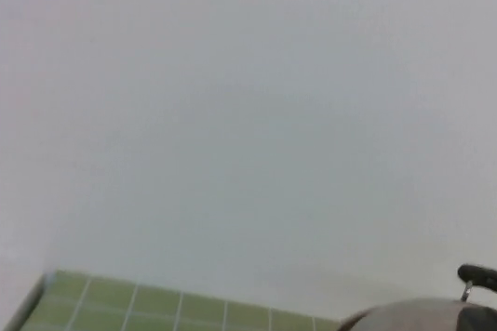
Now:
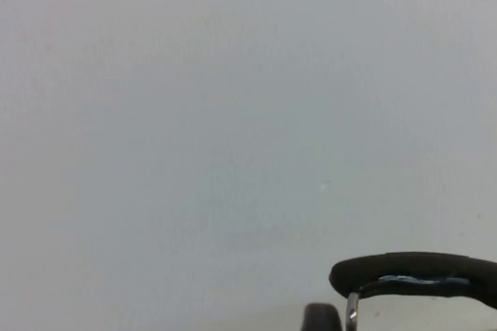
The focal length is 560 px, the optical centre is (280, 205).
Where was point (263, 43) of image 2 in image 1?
[457, 125]
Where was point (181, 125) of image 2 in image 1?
[392, 154]
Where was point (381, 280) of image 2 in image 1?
[485, 275]
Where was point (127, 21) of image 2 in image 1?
[391, 94]
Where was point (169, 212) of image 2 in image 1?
[362, 200]
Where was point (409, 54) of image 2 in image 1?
out of view
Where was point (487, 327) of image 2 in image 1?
out of view
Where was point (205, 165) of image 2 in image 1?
[395, 180]
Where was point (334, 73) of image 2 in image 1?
[490, 154]
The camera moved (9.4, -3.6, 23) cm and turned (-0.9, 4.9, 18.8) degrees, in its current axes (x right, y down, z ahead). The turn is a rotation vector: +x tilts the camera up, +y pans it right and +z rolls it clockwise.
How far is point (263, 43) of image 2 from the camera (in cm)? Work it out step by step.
In image 1: (457, 125)
Lens distortion: small
Without the rotation = (457, 125) rotated by (0.9, -4.9, -18.8) degrees = (371, 74)
Parallax in x = 371 − 263 = 108 px
Pixels from centre = 371 − 280 = 91 px
Depth = (focal length × move right − pixels from centre × move ahead) / parallax = (560 × 9.4 − 91 × 23) / 108 = (5264 − 2093) / 108 = 3171 / 108 = 29.4 cm
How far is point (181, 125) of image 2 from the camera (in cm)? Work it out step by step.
In image 1: (392, 154)
Lens distortion: small
Without the rotation = (392, 154) rotated by (0.9, -4.9, -18.8) degrees = (320, 121)
Parallax in x = 320 − 181 = 139 px
Pixels from centre = 320 − 280 = 40 px
Depth = (focal length × move right − pixels from centre × move ahead) / parallax = (560 × 9.4 − 40 × 23) / 139 = (5264 − 920) / 139 = 4344 / 139 = 31.3 cm
